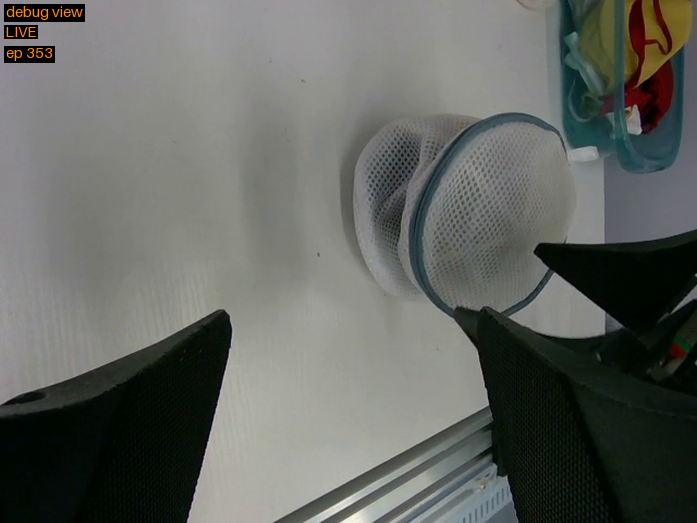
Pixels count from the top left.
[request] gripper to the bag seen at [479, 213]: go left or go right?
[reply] right
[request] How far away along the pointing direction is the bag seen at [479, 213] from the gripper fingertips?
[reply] 13.0 centimeters
